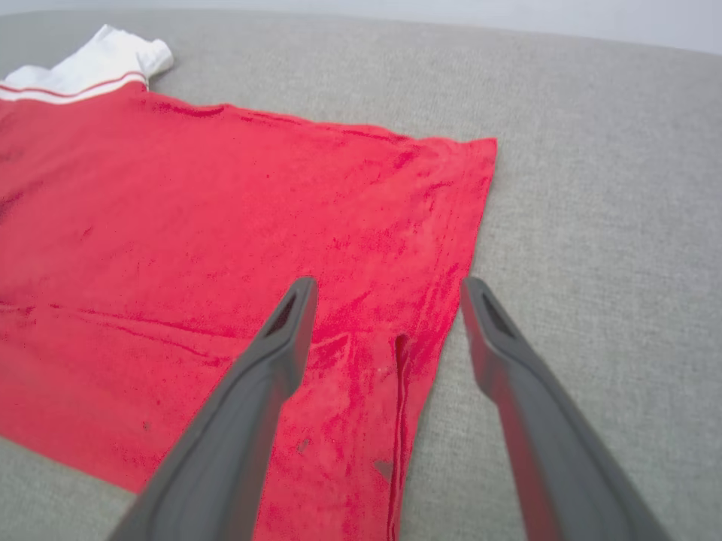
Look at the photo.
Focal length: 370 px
If you measured from the camera, would the garment at (x=206, y=226) or the surface at (x=95, y=484) be closer?
A: the garment at (x=206, y=226) B: the surface at (x=95, y=484)
Answer: B
Distance of the garment at (x=206, y=226) relative to the surface at (x=432, y=367)?
A: 15.6 cm B: 22.6 cm C: 10.7 cm
Answer: A
Need to know the nearer one: the surface at (x=249, y=122) or the surface at (x=122, y=294).
A: the surface at (x=249, y=122) B: the surface at (x=122, y=294)
Answer: B
Which is further into the scene, the surface at (x=716, y=207) or the surface at (x=61, y=40)?
A: the surface at (x=716, y=207) B: the surface at (x=61, y=40)
Answer: B
